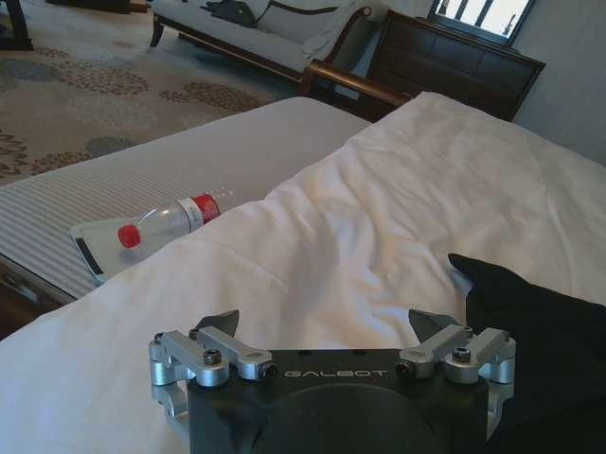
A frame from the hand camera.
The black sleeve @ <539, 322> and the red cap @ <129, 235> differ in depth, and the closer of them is the black sleeve.
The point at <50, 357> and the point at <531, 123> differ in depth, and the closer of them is the point at <50, 357>.
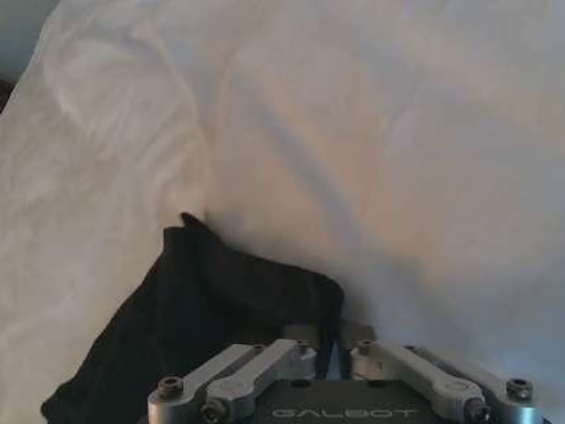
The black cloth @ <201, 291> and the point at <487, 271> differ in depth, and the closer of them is the point at <487, 271>.
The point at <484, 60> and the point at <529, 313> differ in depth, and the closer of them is the point at <529, 313>.
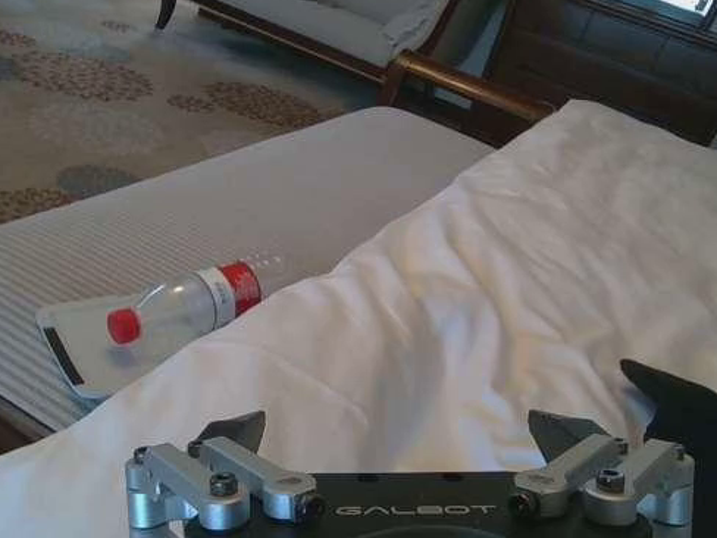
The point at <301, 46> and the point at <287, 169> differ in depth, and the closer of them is the point at <287, 169>.
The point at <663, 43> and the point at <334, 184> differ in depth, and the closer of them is the point at <334, 184>.
